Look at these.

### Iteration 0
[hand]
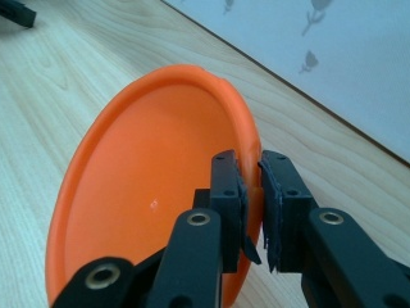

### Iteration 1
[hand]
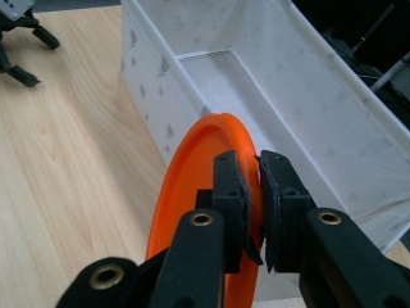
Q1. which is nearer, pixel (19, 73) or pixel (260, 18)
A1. The closer one is pixel (19, 73).

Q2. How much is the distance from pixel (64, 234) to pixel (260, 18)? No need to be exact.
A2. Looks like 51 cm.

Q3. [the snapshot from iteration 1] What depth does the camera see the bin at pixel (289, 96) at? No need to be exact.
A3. Approximately 55 cm.

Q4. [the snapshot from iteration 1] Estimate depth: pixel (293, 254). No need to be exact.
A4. Close to 8 cm.

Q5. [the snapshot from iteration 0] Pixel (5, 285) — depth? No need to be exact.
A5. 17 cm from the camera.

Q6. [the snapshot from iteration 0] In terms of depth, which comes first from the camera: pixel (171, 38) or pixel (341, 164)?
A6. It looks like pixel (341, 164) is nearer.

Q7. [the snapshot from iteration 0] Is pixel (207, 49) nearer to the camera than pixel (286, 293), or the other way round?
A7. Pretty sure it's pixel (286, 293).

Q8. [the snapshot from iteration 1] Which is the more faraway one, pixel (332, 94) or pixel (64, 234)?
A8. I'd go with pixel (332, 94).

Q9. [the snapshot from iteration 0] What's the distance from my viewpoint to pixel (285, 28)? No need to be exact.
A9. Maybe 20 cm.

